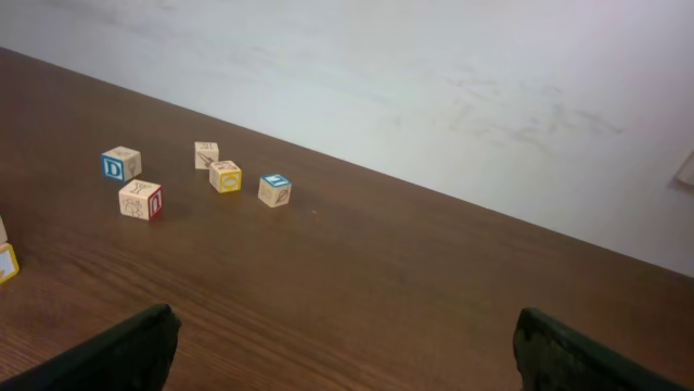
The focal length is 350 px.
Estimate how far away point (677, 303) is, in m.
0.481
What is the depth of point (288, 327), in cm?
30.3
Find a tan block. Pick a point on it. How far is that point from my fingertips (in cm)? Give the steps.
Where the fingertips would meet: pixel (343, 323), depth ≈ 9.5 cm
Tan block: pixel (141, 196), depth ≈ 36.5 cm
Forward = object depth - fingertip depth = 36.5 - 9.5 = 27.0 cm
Right of the fingertips ≈ -21.1 cm
Down from the fingertips ≈ -3.3 cm
Distance = sqrt(forward^2 + right^2 + down^2) = sqrt(27.0^2 + (-21.1)^2 + (-3.3)^2) = 34.4 cm
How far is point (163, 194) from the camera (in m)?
0.427
